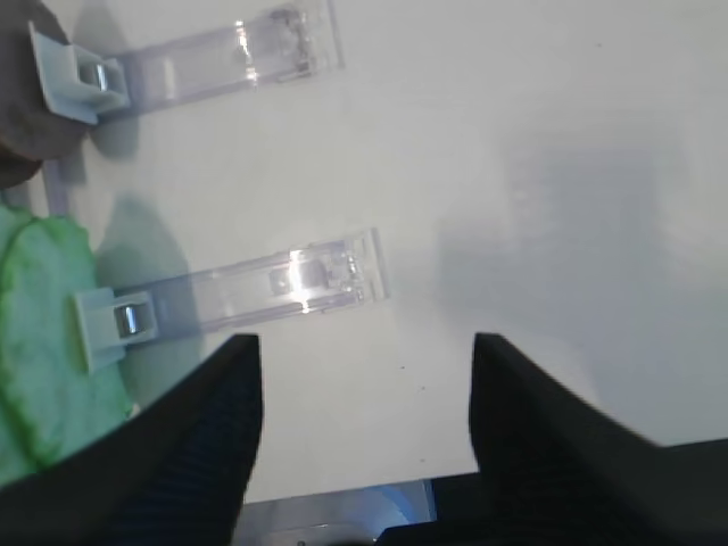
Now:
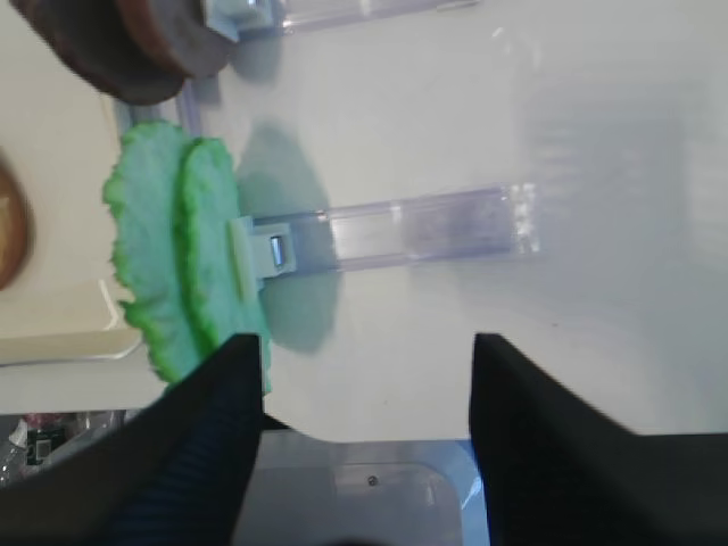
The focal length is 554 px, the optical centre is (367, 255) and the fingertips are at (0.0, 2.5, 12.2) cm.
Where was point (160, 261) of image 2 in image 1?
out of view
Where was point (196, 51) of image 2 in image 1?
[36, 137]
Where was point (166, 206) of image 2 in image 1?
out of view
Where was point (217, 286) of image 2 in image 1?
[37, 360]
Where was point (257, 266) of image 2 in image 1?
[93, 337]
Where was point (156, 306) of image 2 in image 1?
out of view
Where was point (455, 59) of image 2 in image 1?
[299, 126]
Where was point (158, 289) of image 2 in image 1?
out of view
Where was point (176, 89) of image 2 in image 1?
[31, 172]
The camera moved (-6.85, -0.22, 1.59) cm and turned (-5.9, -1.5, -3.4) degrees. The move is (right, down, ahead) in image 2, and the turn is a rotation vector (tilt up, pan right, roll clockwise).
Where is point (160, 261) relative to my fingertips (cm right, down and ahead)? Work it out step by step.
Match in image 1: out of view, so can't triangulate
Depth: about 18.5 cm
Right of the camera = (x - centre x) * depth / focal length = (160 - 367) * 18.5 / 554 = -6.9 cm
Down from the camera = (y - centre y) * depth / focal length = (261 - 255) * 18.5 / 554 = 0.2 cm
Offset = (right, down, depth) - fingertips = (-6.9, 0.2, 18.5) - (0.0, 2.5, 12.2) = (-6.9, -2.3, 6.3) cm
Between the fingers? no
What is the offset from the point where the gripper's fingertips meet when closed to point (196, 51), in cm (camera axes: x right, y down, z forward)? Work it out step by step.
Match in image 1: (36, 137)
Lens distortion: small
With the camera's turn undone = (36, 137) rotated by (5.9, 1.5, 3.4) degrees = (55, 59)
Shift in x = 55 - 196 = -141 px
Pixels from centre = 55 - 367 = -312 px
Depth = (focal length * move right - pixels from centre * move ahead) / shift = (554 * (-6.85) - (-312) * 1.59) / (-141) = (-3794.9 - (-496.08)) / (-141) = -3298.82 / (-141) = 23.4 cm
Right of the camera = (x - centre x) * depth / focal length = (196 - 367) * 23.4 / 554 = -7.2 cm
Down from the camera = (y - centre y) * depth / focal length = (51 - 255) * 23.4 / 554 = -8.6 cm
Offset = (right, down, depth) - fingertips = (-7.2, -8.6, 23.4) - (0.0, 2.5, 12.2) = (-7.2, -11.1, 11.2) cm
Between the fingers? no
